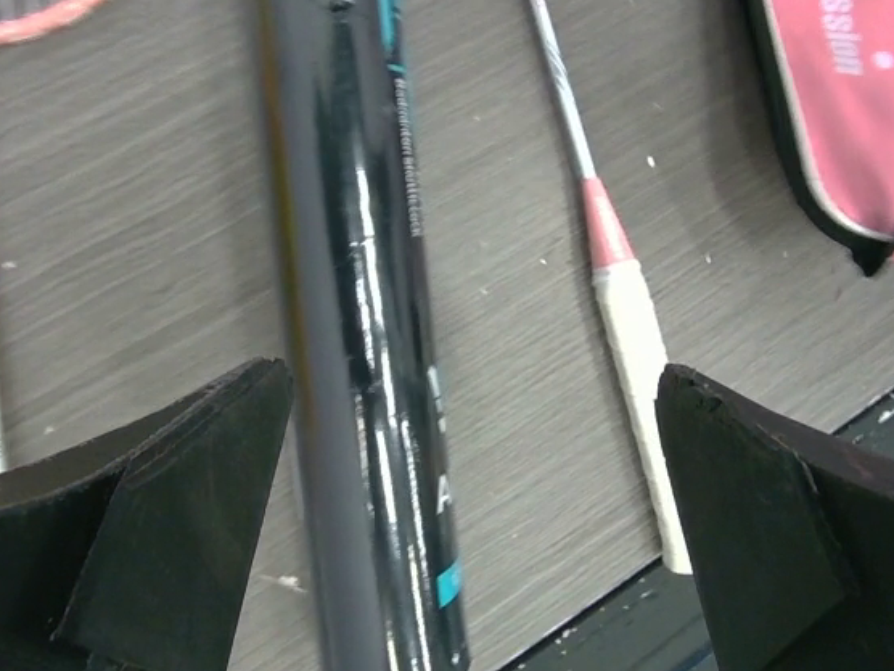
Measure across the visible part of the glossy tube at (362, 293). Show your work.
Actual size: about 5.4 cm
Endpoints: (289, 302), (426, 287)
Size in the image = sqrt((426 - 289)^2 + (302 - 287)^2) = 138 px
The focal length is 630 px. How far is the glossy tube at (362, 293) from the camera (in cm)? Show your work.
Distance from the camera = focal length * actual size / size in the image = 630 * 5.4 / 138 = 24.7 cm
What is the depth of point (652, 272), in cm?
33.7
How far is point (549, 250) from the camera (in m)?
0.32
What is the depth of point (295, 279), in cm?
24.6
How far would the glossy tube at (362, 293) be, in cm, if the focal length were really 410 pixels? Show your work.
Distance from the camera = focal length * actual size / size in the image = 410 * 5.4 / 138 = 16.0 cm
